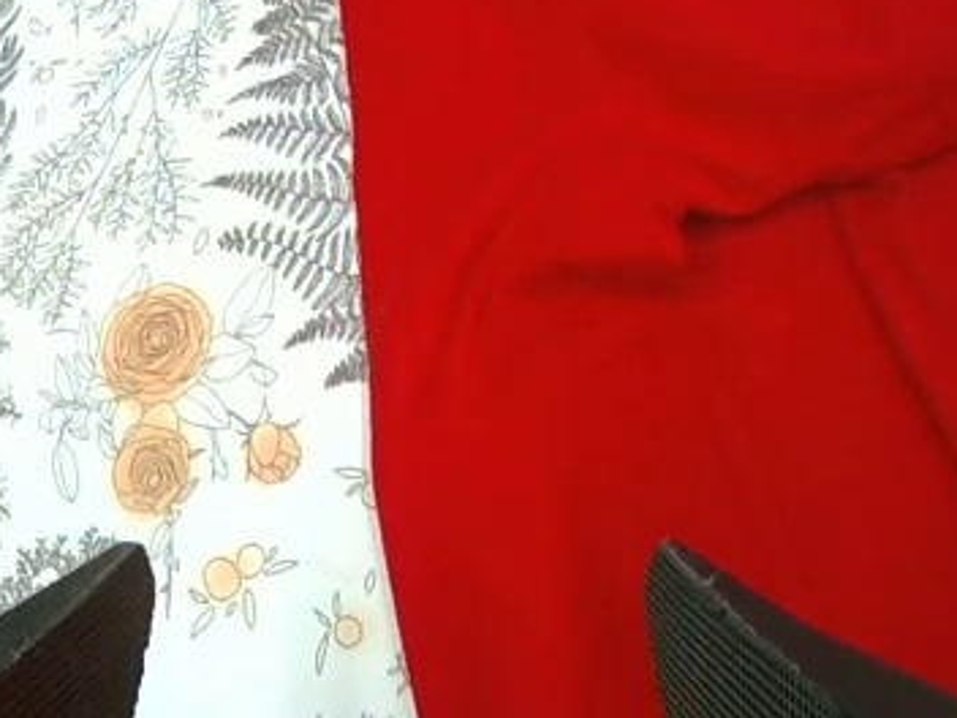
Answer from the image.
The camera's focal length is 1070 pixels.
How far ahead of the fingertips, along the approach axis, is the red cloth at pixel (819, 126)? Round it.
16 centimeters

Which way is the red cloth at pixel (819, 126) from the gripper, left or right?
Right

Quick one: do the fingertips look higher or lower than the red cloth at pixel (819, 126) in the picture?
Lower

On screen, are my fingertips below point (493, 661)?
No

